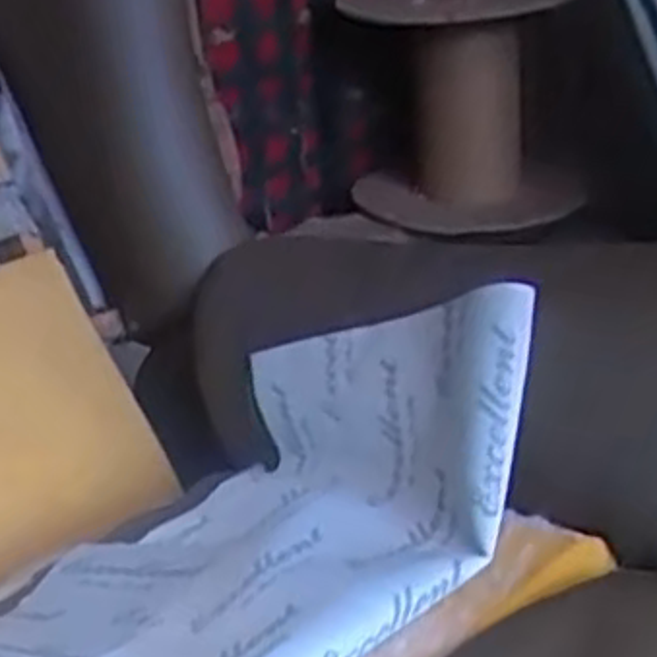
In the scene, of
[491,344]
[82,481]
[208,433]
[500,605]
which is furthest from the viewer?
[208,433]

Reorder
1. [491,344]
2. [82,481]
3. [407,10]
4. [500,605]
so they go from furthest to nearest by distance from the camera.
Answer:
[407,10] → [82,481] → [491,344] → [500,605]

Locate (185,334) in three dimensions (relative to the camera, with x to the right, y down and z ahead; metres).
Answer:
(-0.129, 0.005, 1.002)

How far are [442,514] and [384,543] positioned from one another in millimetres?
41

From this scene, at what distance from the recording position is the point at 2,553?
2.853ft

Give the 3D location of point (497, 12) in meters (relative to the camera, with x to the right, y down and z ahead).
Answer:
(0.196, -0.369, 1.363)

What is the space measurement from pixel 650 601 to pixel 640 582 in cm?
2.5

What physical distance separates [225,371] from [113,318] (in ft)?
0.460

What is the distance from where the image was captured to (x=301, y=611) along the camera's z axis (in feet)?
1.961

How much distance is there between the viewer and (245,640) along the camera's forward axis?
58.1cm

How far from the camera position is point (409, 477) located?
74.0cm

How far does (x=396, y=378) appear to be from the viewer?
0.767m

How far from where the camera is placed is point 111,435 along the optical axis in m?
0.944

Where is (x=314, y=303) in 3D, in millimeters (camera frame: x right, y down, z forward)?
(-11, -20, 900)

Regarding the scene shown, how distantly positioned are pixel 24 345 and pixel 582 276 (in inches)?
18.33

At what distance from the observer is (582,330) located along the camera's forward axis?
752 millimetres

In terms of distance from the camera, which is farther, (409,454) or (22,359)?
(22,359)

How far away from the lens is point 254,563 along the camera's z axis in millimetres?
668

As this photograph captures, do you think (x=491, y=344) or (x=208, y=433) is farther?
(x=208, y=433)

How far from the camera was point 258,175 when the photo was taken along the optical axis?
1426mm

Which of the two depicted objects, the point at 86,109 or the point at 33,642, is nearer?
the point at 33,642

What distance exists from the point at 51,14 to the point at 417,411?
77.0 centimetres

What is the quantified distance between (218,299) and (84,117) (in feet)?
1.602
